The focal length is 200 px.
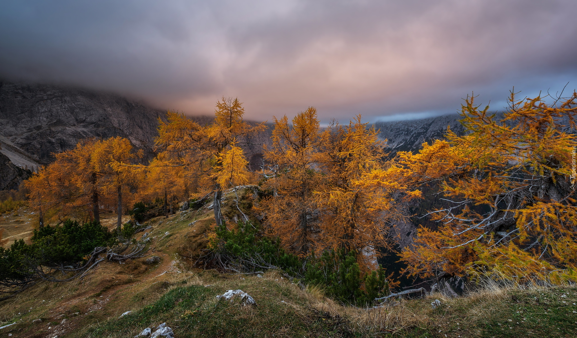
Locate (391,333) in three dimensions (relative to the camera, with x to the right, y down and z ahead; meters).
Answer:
(1.49, 2.39, 2.87)

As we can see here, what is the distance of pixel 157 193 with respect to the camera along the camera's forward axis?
21516 mm

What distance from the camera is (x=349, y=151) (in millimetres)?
10156

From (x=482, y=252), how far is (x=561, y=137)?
388 cm

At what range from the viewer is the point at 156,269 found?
944 cm

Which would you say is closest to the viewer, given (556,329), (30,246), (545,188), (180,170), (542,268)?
(556,329)

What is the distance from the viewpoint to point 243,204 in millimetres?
17484

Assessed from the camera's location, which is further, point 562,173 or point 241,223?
point 241,223

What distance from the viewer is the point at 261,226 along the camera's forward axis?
45.9ft

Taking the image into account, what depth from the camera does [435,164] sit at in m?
7.98

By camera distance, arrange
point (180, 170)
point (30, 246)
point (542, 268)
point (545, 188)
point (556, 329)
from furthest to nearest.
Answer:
point (180, 170), point (30, 246), point (545, 188), point (542, 268), point (556, 329)

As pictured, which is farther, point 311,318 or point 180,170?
point 180,170

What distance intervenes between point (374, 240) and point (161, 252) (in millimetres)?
11844

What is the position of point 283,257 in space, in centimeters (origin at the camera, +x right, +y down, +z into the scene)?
(-18, 324, 729)

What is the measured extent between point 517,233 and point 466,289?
4.19 meters

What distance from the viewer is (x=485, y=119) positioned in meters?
5.80

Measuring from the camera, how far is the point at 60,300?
651 centimetres

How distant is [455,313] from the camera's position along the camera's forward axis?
3.23m

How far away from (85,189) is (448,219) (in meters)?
24.5

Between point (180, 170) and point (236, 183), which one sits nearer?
point (236, 183)

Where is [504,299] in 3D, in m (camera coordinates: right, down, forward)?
(3.63, 2.20, 3.32)

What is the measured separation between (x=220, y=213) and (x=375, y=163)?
9.18 metres

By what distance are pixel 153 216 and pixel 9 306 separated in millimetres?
17984
